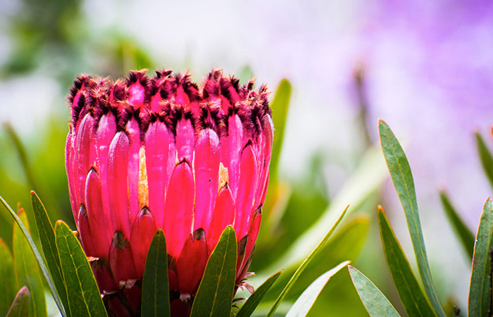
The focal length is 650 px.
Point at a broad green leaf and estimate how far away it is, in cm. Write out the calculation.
Position in the image: (408, 206)
Endpoints: (381, 120), (439, 314)
Span in the image = √((439 - 381)² + (314 - 120)²) = 202 px
Real span ≈ 7.1 cm
Distance = focal length · real span / span in the image = 650 · 7.1 / 202 = 22.8 cm
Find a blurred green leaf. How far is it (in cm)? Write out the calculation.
Position in the image: (49, 247)
Endpoints: (34, 192), (69, 315)
Span in the image = √((69 - 34)² + (315 - 192)²) = 128 px
Real span ≈ 4.2 cm
Distance = focal length · real span / span in the image = 650 · 4.2 / 128 = 21.3 cm
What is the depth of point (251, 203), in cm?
22.2
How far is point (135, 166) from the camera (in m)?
0.212
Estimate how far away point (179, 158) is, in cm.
21.2
